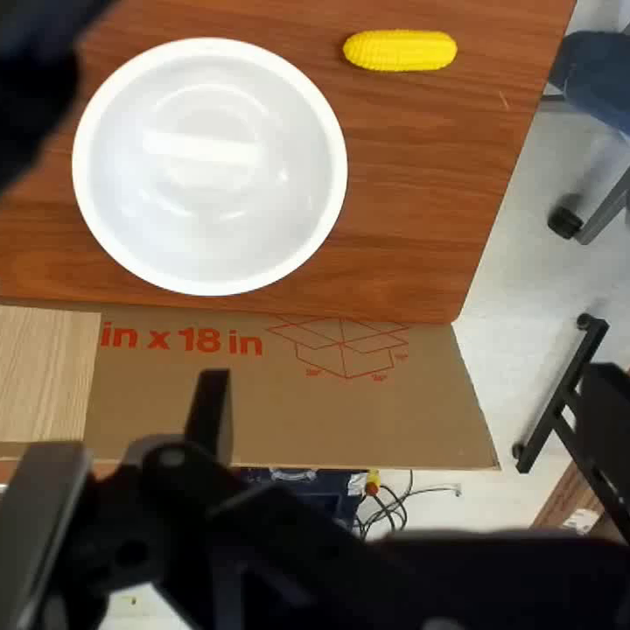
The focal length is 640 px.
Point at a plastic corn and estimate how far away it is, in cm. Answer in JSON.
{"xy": [401, 51], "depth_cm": 49.9}
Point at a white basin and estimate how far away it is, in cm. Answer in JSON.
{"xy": [209, 176], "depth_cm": 55.5}
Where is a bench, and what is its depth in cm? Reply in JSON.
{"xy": [419, 192], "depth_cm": 59.4}
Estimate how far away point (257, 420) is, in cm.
57.6
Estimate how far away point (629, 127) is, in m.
0.948
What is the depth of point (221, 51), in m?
0.442
